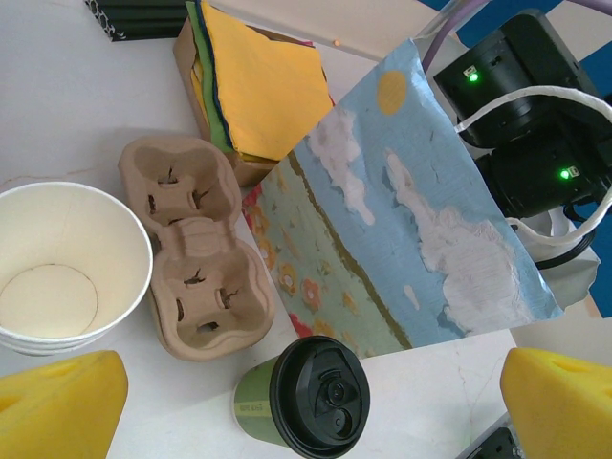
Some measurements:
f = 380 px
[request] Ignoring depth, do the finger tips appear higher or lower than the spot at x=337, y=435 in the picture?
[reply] higher
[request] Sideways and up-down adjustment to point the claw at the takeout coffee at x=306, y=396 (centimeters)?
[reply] 0.3 cm to the left, 15.0 cm down
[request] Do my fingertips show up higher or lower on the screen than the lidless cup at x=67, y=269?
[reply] lower
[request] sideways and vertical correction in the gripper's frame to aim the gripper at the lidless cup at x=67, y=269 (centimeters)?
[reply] 18.5 cm to the left, 7.8 cm down
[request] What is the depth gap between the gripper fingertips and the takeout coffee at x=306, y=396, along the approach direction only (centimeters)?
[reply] 11.8 cm
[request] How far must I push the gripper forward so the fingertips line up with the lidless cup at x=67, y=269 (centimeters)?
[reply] 17.2 cm
